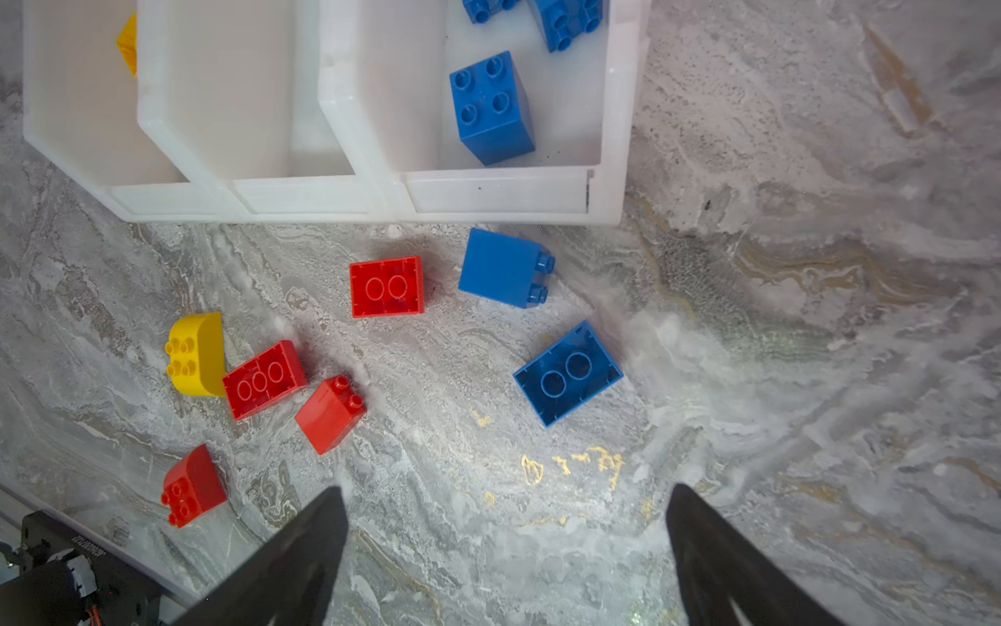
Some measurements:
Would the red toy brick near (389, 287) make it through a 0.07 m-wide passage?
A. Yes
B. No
A.
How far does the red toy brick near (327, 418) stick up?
0.016 m
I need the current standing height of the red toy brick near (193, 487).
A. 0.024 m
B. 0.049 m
A.
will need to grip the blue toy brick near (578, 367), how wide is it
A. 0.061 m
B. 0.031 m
B.
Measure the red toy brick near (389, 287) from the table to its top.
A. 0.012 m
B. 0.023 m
B.
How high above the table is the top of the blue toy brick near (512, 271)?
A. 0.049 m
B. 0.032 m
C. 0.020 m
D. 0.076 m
B.
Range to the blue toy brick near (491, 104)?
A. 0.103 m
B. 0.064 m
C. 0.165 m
C.
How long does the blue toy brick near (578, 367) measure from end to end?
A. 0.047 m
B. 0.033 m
A.
